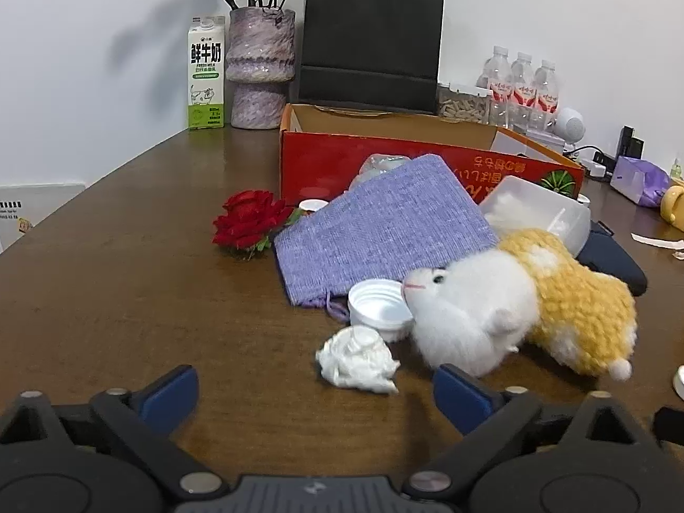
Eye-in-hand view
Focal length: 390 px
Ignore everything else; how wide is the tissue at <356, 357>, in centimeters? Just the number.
4
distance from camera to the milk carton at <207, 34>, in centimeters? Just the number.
63
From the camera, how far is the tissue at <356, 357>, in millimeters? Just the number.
175
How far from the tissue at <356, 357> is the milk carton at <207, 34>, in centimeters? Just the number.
71
